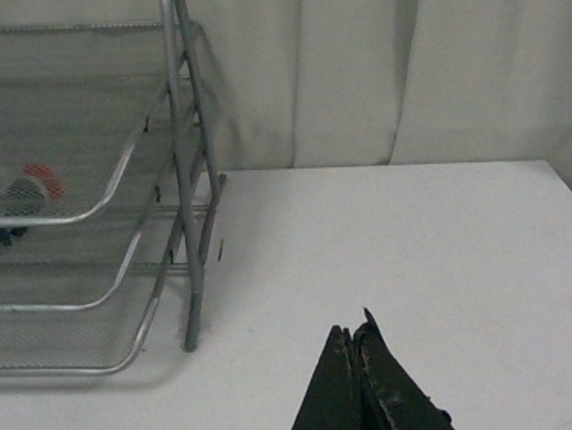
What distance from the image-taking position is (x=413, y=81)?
650mm

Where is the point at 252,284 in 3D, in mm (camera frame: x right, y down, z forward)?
(-31, 64, 555)

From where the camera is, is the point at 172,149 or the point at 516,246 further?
the point at 516,246

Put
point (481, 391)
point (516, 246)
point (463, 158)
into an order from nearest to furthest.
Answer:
point (481, 391) → point (516, 246) → point (463, 158)

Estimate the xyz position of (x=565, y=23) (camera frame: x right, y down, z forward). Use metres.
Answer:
(0.291, -0.199, 0.626)

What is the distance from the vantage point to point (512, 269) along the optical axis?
0.567 m

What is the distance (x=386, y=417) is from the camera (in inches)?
3.01

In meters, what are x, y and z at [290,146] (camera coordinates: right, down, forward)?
(0.005, -0.080, 0.709)

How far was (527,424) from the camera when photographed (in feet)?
1.389

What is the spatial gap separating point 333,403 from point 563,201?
2.145ft

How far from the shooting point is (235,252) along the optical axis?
23.40 inches

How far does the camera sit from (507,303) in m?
0.529

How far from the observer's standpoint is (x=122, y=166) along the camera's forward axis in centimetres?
36.9

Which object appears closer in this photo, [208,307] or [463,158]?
[208,307]

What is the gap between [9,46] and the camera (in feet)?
2.054

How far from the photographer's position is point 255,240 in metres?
0.611

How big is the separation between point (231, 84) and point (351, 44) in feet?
0.446

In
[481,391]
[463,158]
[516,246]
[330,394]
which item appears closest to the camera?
[330,394]

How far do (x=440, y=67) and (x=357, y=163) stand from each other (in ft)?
0.492

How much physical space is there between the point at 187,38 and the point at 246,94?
133 millimetres

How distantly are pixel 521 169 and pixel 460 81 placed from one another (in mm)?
142

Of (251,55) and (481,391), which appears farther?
(251,55)

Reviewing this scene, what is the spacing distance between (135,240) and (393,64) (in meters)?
0.370
